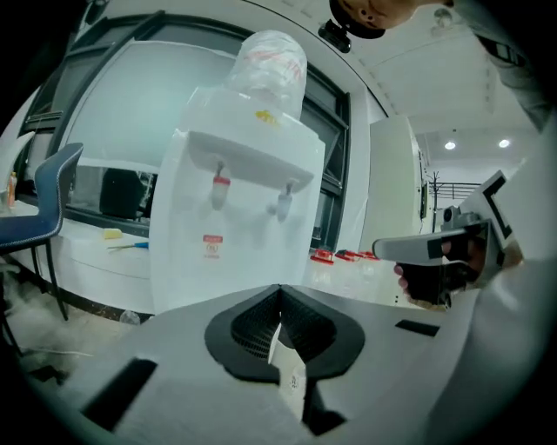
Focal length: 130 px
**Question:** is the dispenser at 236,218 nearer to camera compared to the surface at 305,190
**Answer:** Yes.

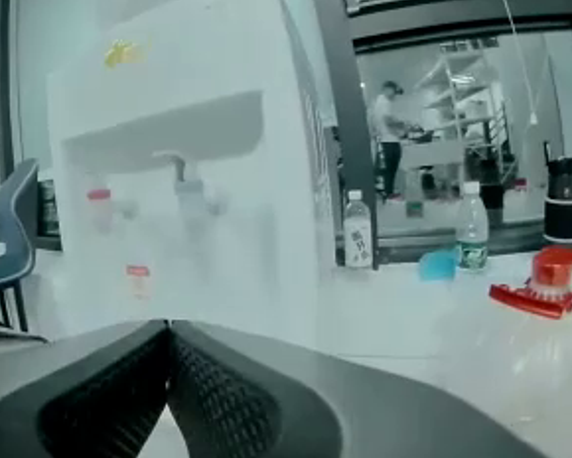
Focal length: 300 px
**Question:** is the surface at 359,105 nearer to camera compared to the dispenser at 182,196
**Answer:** No.

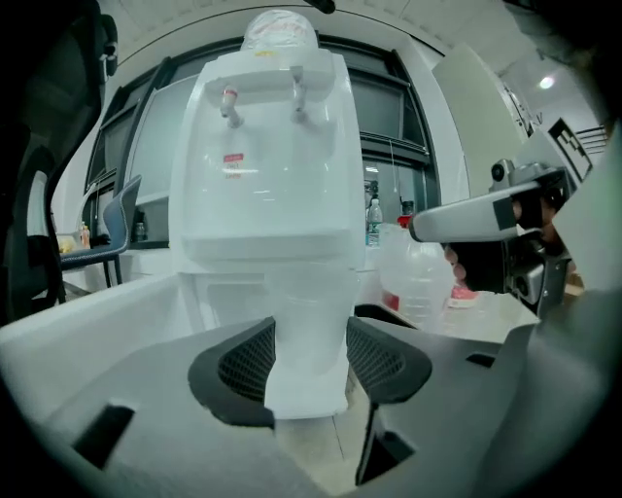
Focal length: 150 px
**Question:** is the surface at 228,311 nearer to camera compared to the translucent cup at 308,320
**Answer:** No.

